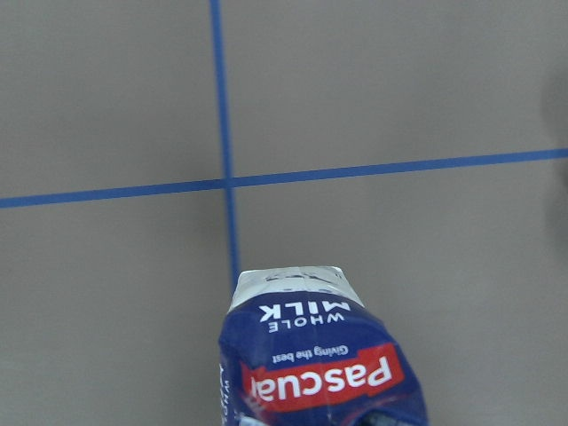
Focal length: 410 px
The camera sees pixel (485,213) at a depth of 0.450 m.
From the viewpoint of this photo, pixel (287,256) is 0.440 m away.
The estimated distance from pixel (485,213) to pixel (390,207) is 0.104 m.
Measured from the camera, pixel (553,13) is 0.435 m away.
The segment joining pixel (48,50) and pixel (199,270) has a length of 0.268 m.
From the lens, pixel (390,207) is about 0.444 m away.
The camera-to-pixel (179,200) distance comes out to 0.429 m.
